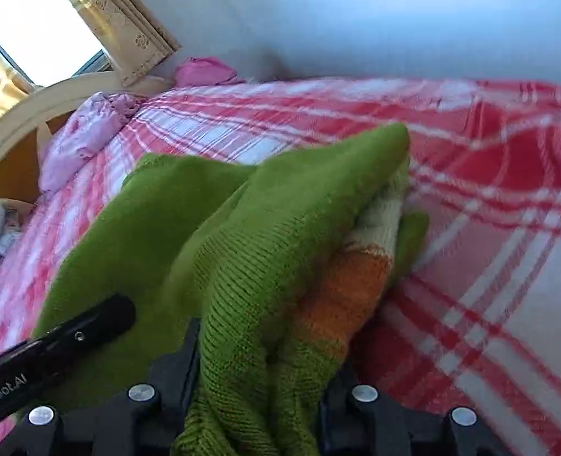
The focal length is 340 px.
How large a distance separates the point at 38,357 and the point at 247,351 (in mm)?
96

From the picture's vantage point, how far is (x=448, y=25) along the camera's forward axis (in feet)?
3.122

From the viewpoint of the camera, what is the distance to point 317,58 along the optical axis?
68.12 inches

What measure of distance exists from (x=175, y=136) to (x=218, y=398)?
0.620 metres

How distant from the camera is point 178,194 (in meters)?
0.203

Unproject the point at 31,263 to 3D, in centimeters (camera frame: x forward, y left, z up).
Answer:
(69.4, 63.7, -8.9)

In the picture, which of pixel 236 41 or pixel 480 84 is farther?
pixel 236 41

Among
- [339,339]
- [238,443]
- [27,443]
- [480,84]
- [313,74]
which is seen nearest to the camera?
[27,443]

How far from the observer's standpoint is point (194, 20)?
1.767 meters

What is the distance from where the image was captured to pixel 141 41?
153.7 centimetres

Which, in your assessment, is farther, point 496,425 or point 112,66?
point 112,66

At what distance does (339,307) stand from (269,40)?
2161 millimetres

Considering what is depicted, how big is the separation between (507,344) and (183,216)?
0.592ft

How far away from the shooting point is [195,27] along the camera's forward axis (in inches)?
70.31

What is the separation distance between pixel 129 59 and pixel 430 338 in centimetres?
194.3

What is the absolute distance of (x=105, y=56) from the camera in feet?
5.085

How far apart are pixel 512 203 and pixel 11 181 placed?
213.7 cm

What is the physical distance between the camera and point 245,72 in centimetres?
204.6

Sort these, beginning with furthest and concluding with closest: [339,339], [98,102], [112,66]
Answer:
[112,66]
[98,102]
[339,339]

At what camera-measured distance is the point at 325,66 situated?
5.708ft

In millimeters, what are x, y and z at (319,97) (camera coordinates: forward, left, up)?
(425, -55, 174)

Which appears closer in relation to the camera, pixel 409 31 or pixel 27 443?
pixel 27 443

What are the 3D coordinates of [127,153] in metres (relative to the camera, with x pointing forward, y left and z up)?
(0.810, 0.398, 0.200)
